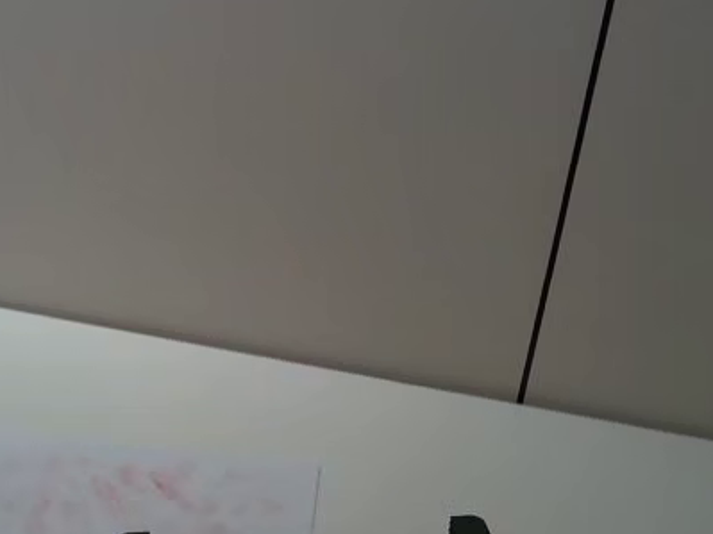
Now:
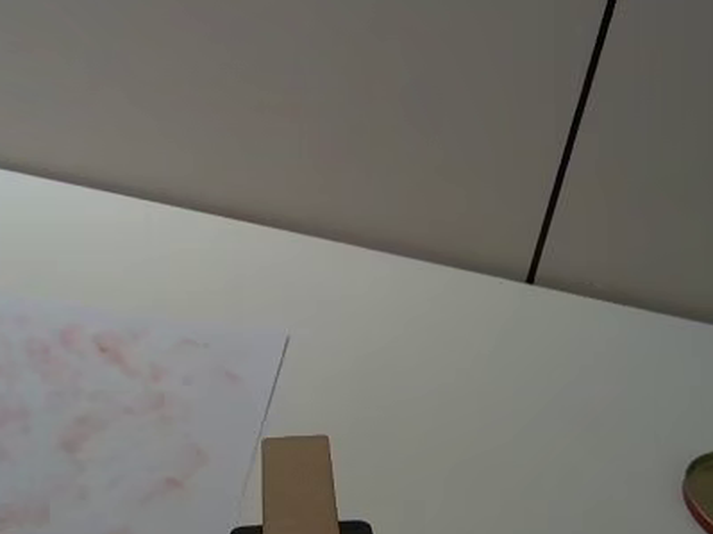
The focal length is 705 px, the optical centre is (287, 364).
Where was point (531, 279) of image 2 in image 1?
[521, 399]
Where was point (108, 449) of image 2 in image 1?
out of view
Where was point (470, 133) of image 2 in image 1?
[458, 277]
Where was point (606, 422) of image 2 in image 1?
[601, 528]
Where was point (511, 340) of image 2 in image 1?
[511, 457]
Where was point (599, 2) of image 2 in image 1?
[557, 173]
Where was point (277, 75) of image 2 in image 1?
[289, 235]
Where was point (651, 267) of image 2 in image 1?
[623, 383]
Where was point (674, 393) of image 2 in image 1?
[656, 499]
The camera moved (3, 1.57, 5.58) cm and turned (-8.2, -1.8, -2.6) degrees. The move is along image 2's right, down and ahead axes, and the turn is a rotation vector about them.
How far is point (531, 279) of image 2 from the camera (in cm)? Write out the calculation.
Same point in image 1: (521, 399)
Lens distortion: small
With the camera's turn undone = (521, 399) rotated by (8.2, 1.8, 2.6) degrees = (547, 309)
Disparity in y = 309 - 279 = 30 px
Pixels from centre = 309 - 364 = -55 px
Depth = (focal length · move down - pixels from centre · move ahead) / disparity = (705 · 1.57 - (-55) · 5.58) / 30 = (1106.85 - (-306.9)) / 30 = 1413.75 / 30 = 47.1 cm
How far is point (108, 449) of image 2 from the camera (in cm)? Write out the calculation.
Same point in image 1: out of view, so can't triangulate
Depth by eye ≈ 29.2 cm
